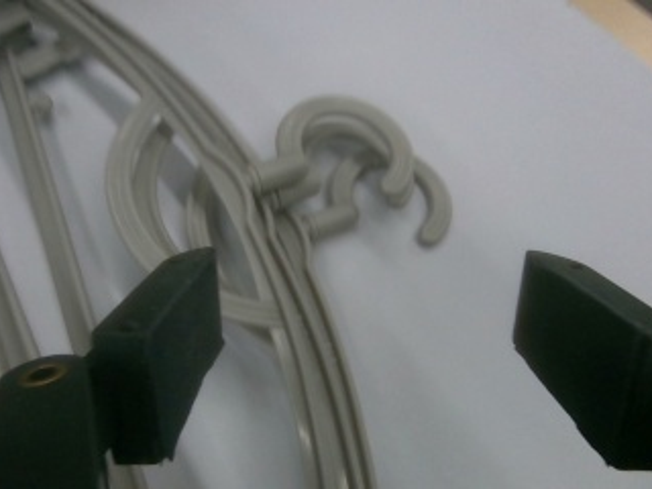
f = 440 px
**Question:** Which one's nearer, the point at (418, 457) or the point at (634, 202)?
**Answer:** point at (418, 457)

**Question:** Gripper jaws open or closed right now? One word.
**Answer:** Open

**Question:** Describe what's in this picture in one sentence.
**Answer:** A few grey plastic hangers with curved hooks lie together on a white surface, with two dark gripper fingers in the foreground.

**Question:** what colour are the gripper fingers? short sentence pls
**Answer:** The gripper fingers are black.

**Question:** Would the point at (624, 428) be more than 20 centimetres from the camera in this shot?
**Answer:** no

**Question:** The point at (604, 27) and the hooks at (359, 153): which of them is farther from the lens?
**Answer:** point at (604, 27)

